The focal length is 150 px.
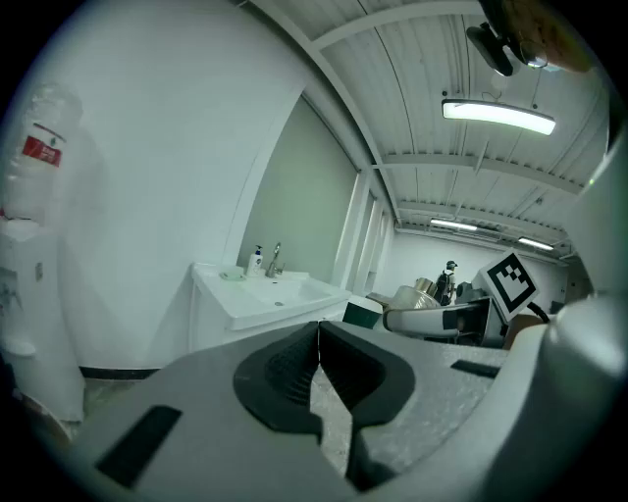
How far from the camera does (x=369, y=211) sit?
3090 millimetres

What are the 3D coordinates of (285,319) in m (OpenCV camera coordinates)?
(-0.138, 0.304, 0.615)

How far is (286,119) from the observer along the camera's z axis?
906 mm

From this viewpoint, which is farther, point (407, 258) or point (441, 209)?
point (407, 258)

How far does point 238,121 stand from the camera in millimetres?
665

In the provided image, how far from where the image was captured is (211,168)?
0.641m

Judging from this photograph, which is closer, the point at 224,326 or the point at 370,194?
the point at 224,326

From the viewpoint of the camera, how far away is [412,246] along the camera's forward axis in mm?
4219

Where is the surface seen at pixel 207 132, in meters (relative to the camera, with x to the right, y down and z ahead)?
(-0.584, -0.637, 0.561)

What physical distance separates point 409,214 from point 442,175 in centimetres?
187.4

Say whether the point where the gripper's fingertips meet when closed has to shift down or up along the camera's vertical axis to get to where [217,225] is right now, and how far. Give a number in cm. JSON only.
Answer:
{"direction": "up", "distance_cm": 20.0}

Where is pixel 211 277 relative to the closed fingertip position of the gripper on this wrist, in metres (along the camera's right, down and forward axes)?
(-0.556, 0.089, 0.566)

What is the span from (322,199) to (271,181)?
753 mm

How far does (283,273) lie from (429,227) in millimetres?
4829

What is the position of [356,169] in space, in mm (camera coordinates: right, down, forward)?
(703, -1424, 2336)

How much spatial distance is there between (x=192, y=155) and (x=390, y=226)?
4554 millimetres

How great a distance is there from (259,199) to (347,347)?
117.0 cm

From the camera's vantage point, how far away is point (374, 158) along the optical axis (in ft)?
7.400

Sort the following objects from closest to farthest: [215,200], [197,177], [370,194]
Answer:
[197,177]
[215,200]
[370,194]

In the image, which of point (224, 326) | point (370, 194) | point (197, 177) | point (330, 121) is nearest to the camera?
point (224, 326)

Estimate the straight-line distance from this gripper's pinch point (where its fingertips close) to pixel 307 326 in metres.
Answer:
0.018

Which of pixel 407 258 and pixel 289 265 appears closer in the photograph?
pixel 289 265

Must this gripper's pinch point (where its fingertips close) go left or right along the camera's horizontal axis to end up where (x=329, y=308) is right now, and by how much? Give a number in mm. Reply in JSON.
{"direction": "right", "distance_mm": 78}

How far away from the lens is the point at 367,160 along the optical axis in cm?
216.1

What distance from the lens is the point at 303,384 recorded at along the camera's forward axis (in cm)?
7.8

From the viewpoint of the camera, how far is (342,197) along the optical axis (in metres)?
2.130

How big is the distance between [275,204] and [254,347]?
1248 mm
